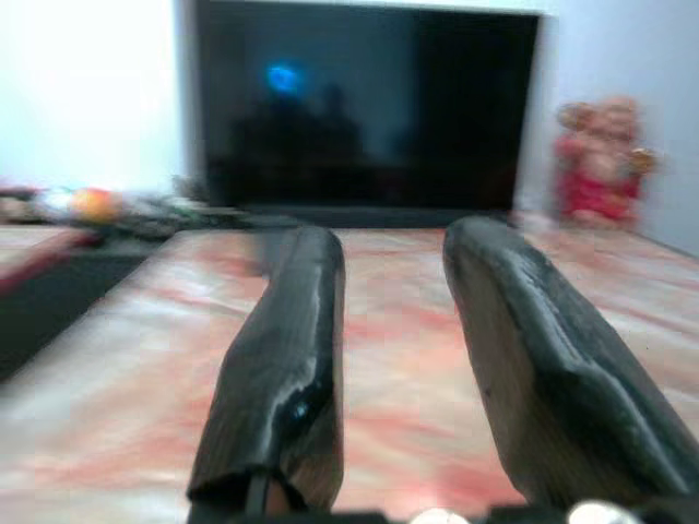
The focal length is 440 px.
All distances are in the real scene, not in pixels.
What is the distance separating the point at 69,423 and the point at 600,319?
0.352 m

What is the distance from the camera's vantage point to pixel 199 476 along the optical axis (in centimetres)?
7.3

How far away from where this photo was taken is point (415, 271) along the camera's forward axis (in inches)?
24.04

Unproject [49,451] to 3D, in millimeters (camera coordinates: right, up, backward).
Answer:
(-190, -123, -282)

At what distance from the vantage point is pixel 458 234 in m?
0.090

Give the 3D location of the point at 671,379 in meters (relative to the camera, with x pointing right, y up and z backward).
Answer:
(0.266, -0.099, -0.361)

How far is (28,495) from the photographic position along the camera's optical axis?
0.820ft

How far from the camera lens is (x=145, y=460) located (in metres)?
0.275

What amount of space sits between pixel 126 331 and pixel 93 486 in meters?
0.206

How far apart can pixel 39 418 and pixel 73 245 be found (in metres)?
0.603

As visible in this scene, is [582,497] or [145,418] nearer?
[582,497]

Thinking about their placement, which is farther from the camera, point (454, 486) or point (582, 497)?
point (454, 486)

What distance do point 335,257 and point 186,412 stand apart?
0.911 ft

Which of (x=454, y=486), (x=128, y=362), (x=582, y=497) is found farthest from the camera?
(x=128, y=362)

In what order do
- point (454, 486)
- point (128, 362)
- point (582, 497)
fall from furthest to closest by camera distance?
point (128, 362), point (454, 486), point (582, 497)

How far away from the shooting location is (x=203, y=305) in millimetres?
497

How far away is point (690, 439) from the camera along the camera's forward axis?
0.066 metres

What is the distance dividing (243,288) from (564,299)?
51.0 centimetres

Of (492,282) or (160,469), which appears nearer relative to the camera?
(492,282)

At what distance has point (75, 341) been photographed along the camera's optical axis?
1.375 ft

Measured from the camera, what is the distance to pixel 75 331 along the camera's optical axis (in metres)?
0.438

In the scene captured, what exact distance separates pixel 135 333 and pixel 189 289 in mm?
114

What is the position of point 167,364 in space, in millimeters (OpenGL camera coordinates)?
(-156, -91, -382)
